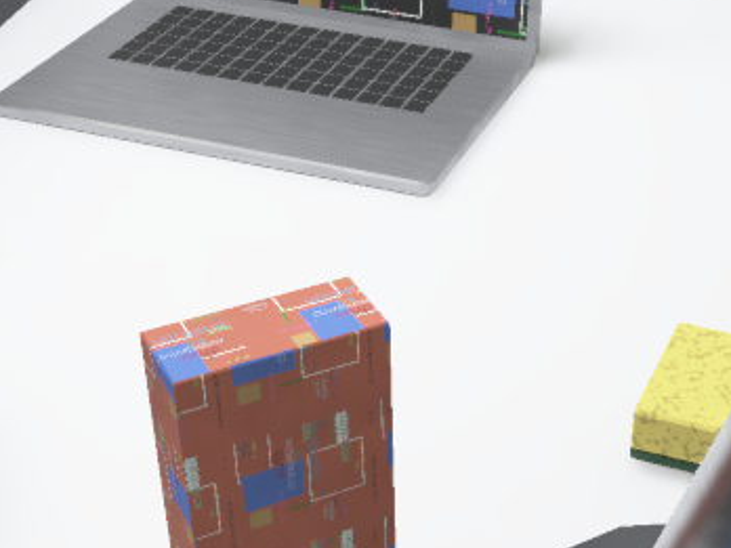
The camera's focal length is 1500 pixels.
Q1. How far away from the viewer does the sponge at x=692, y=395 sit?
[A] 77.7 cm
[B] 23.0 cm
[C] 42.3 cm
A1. [A] 77.7 cm

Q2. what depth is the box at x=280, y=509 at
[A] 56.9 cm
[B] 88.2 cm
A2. [A] 56.9 cm

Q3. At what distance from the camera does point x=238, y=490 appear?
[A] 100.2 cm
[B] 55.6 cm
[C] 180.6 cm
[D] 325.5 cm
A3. [B] 55.6 cm

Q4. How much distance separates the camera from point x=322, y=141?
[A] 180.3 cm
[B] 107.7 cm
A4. [B] 107.7 cm

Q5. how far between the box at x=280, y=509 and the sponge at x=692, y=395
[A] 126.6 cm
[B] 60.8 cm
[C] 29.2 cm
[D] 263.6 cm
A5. [C] 29.2 cm

